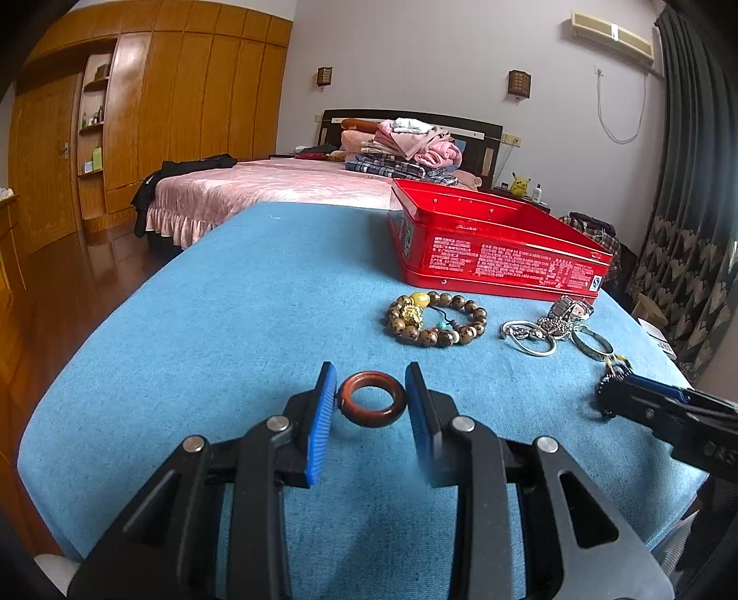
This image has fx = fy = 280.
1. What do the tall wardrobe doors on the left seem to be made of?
Wood
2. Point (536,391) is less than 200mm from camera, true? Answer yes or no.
yes
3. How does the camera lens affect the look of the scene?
The wide-angle lens makes straight edges look curved, especially towards the sides of the picture.
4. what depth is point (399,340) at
approximately 182mm
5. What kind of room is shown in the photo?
A bedroom
